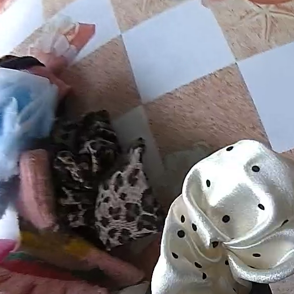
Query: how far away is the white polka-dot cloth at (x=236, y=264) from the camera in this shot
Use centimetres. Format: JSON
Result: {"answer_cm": 8.3}
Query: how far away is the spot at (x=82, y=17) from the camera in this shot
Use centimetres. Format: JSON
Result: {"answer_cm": 26.7}
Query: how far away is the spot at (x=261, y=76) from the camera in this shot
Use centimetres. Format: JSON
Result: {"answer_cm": 19.8}
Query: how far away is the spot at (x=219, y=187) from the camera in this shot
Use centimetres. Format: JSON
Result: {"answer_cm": 9.0}
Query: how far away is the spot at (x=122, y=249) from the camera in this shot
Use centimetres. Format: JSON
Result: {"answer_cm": 22.1}
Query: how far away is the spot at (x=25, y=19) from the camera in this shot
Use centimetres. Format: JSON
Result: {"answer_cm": 30.2}
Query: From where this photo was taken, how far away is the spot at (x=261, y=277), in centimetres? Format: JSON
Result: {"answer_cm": 7.8}
